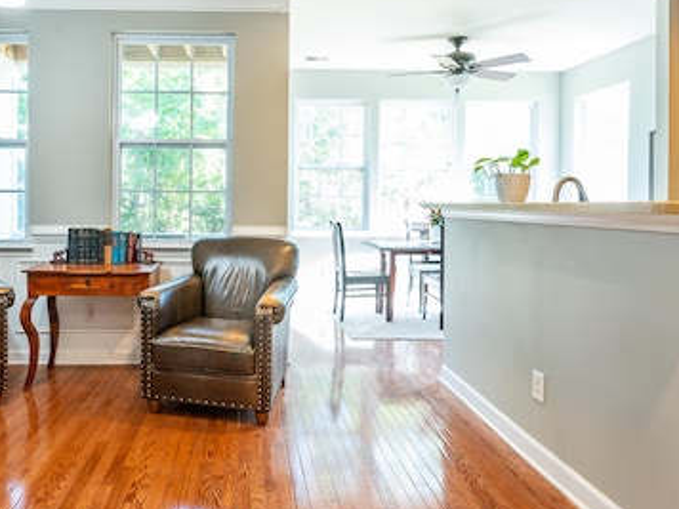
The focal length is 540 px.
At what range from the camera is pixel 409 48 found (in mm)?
5785

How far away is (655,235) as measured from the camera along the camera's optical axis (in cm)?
196

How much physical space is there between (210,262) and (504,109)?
4909mm

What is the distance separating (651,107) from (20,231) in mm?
5872

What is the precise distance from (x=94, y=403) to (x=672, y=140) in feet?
14.3

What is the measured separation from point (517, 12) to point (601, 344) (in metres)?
3.50

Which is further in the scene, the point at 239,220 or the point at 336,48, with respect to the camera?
the point at 336,48

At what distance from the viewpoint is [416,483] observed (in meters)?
2.45

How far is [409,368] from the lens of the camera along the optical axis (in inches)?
160

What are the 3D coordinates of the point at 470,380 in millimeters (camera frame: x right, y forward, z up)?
(728, 3417, -720)

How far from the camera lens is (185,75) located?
3.85 m

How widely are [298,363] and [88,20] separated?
2953mm

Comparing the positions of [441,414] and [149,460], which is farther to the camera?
[441,414]

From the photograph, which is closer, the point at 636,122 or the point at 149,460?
the point at 149,460

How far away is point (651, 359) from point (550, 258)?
25.4 inches

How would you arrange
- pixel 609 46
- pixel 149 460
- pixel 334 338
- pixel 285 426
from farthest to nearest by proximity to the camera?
pixel 609 46 > pixel 334 338 > pixel 285 426 > pixel 149 460

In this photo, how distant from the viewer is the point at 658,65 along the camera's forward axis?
4437mm

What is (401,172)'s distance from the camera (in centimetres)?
684

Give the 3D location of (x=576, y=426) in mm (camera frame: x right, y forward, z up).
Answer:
(921, 2428, -674)

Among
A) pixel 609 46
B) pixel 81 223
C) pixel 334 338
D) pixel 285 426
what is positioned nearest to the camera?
pixel 285 426

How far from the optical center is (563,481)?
97.9 inches

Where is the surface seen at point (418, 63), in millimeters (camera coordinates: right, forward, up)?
(887, 6426, 2248)

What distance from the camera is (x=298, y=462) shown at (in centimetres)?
255
